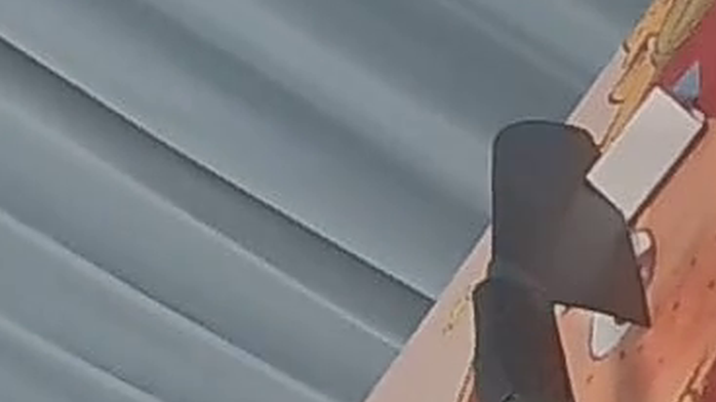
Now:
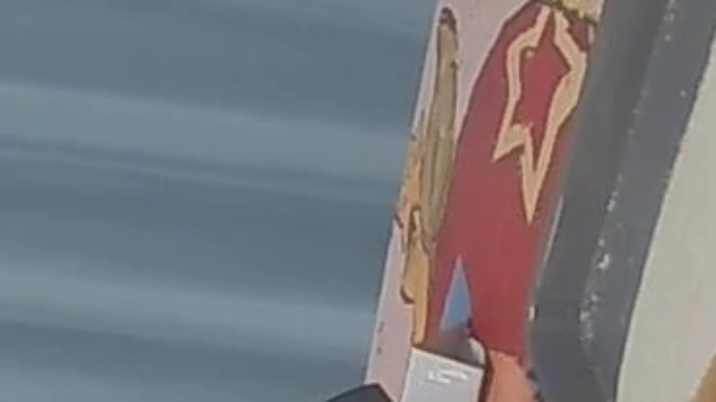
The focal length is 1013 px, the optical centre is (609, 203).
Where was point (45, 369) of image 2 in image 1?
[211, 87]
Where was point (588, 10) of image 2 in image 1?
out of view
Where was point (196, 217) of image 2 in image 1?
[402, 15]
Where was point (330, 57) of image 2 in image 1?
out of view
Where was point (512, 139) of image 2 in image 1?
out of view
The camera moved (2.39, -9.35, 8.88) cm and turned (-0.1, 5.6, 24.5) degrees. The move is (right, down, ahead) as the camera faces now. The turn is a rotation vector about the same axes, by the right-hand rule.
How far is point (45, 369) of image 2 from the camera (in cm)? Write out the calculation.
In image 1: (211, 87)
Lens distortion: too large to triangulate
Depth ≈ 105.7 cm
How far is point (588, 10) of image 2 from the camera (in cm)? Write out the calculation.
In image 1: out of view, so can't triangulate
Depth ≈ 28.6 cm
